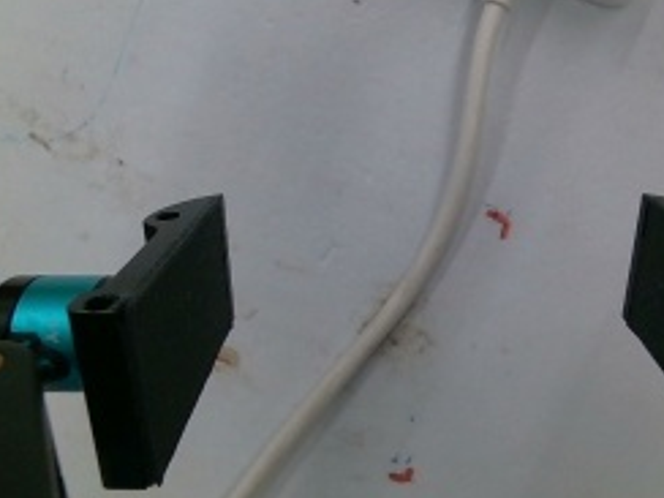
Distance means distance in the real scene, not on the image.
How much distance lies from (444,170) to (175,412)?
0.467 ft

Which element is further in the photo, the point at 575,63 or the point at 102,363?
the point at 575,63

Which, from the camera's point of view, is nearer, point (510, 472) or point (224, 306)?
point (224, 306)

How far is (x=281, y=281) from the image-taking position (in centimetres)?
21.7

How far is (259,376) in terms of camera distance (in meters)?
0.220

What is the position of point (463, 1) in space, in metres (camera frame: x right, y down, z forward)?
(0.046, -0.087, 0.201)

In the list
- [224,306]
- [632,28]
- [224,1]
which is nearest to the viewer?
[224,306]

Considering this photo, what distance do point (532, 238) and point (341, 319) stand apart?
73 mm

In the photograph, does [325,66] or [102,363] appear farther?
[325,66]

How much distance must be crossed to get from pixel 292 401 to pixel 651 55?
17.5cm

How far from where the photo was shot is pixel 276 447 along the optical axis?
8.61 inches

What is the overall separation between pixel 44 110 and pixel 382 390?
163 mm

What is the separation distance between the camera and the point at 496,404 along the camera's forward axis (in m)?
0.207

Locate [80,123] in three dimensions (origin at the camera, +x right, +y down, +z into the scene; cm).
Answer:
(-9.3, -4.7, 22.6)

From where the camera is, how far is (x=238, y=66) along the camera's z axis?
0.215 m

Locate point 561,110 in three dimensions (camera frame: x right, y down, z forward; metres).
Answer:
(0.080, -0.048, 0.197)

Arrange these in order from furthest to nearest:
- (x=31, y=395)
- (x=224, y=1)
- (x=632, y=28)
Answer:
(x=224, y=1)
(x=632, y=28)
(x=31, y=395)

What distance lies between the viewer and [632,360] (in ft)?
0.650

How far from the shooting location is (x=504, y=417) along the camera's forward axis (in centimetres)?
20.6

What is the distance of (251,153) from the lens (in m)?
0.216

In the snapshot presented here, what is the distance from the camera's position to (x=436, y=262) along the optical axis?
20.5cm

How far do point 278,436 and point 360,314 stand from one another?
5.4 centimetres

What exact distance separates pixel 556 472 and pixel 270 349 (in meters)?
0.110
